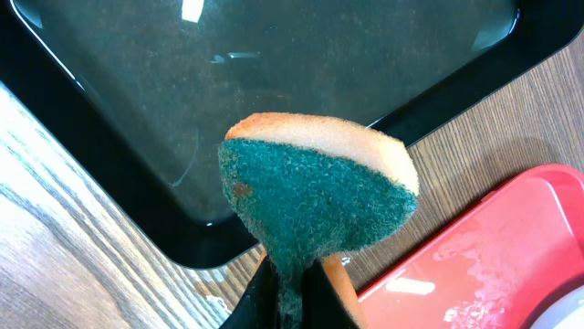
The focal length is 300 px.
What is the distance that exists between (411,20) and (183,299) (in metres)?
0.24

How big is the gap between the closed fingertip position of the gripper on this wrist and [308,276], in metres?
0.02

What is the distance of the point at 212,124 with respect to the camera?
181mm

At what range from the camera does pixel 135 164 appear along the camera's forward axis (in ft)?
0.58

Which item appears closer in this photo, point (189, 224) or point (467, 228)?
point (189, 224)

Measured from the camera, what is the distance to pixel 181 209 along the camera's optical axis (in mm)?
190

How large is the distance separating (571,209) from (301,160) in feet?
0.98

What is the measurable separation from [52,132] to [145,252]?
0.10 metres

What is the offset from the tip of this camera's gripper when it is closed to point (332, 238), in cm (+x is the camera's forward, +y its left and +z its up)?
(-1.9, -1.1, 1.5)

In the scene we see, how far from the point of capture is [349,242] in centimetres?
7.7

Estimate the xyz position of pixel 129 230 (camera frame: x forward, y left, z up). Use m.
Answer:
(0.195, 0.108, -0.043)

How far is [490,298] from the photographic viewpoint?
0.27 metres

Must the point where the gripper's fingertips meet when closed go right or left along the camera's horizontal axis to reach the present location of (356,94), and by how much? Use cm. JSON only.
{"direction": "right", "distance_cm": 4.2}

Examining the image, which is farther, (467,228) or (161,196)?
(467,228)

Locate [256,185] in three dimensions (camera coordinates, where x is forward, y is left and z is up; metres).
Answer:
(0.074, 0.009, -0.005)

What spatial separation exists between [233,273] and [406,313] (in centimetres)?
15.5

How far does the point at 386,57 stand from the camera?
0.610ft

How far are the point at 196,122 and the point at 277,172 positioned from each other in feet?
0.40

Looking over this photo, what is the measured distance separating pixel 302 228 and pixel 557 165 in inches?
10.16

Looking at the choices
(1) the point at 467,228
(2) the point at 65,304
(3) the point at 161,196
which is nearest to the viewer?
(3) the point at 161,196

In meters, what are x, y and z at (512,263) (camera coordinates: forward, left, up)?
(0.258, -0.193, -0.086)

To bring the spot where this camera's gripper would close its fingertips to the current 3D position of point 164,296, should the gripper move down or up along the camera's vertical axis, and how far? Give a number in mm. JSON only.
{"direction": "down", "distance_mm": 61}

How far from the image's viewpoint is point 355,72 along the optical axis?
0.19m

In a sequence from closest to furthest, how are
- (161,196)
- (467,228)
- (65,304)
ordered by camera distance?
(161,196)
(65,304)
(467,228)

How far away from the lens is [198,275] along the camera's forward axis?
21.2cm

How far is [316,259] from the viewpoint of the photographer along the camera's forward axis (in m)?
0.08
